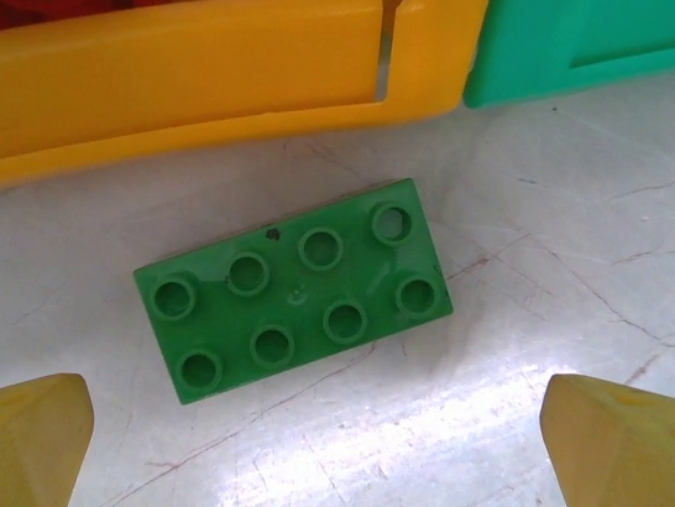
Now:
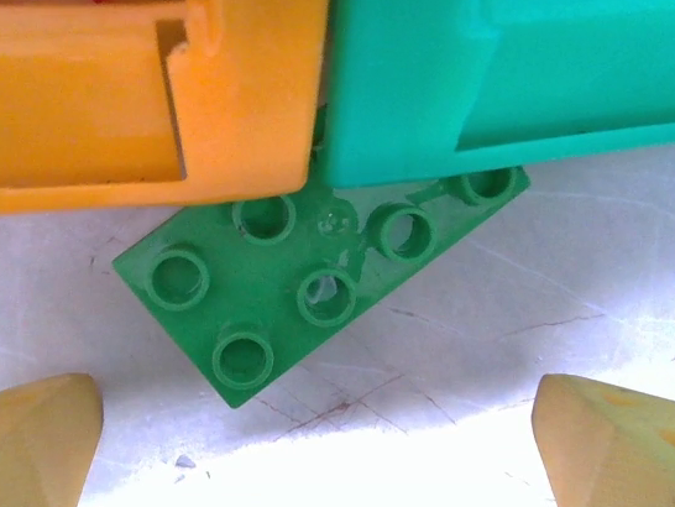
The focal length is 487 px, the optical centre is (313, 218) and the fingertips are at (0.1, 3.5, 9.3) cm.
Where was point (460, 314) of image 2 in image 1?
[574, 181]
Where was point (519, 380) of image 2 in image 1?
[629, 237]
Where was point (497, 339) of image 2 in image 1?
[608, 201]
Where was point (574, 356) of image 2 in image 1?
out of view
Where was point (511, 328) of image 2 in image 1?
[619, 192]
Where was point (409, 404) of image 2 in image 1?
[537, 259]
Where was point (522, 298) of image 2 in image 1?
[626, 165]
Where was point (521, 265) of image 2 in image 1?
[622, 137]
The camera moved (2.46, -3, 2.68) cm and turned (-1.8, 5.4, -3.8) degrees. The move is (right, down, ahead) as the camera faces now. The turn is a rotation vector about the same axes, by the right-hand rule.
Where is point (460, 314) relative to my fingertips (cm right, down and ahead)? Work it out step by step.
Match in image 1: (574, 181)
Lens distortion: small
With the camera's turn undone = (574, 181) rotated by (1.8, -5.4, 3.8) degrees = (520, 183)
Shift in y = 183 − 314 = -131 px
Pixels from centre = 183 − 218 = -35 px
Depth = (focal length × move down − pixels from centre × move ahead) / shift = (487 × (-3) − (-35) × 2.68) / (-131) = (-1461 − (-93.8)) / (-131) = -1367.2 / (-131) = 10.4 cm
Right of the camera = (x − centre x) × depth / focal length = (460 − 313) × 10.4 / 487 = 3.1 cm
Down from the camera = (y − centre y) × depth / focal length = (314 − 218) × 10.4 / 487 = 2.1 cm
Offset = (right, down, depth) − fingertips = (3.1, 2.1, 10.4) − (0.1, 3.5, 9.3) = (3.0, -1.4, 1.1) cm
Between the fingers? no
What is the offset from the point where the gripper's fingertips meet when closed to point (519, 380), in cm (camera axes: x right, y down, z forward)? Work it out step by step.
Match in image 1: (629, 237)
Lens distortion: small
With the camera's turn undone = (629, 237) rotated by (1.8, -5.4, 3.8) degrees = (566, 239)
Shift in y = 239 − 380 = -141 px
Pixels from centre = 239 − 218 = 21 px
Depth = (focal length × move down − pixels from centre × move ahead) / shift = (487 × (-3) − 21 × 2.68) / (-141) = (-1461 − 56.28) / (-141) = -1517.28 / (-141) = 10.8 cm
Right of the camera = (x − centre x) × depth / focal length = (519 − 313) × 10.8 / 487 = 4.6 cm
Down from the camera = (y − centre y) × depth / focal length = (380 − 218) × 10.8 / 487 = 3.6 cm
Offset = (right, down, depth) − fingertips = (4.6, 3.6, 10.8) − (0.1, 3.5, 9.3) = (4.5, 0.1, 1.5) cm
Between the fingers? maybe
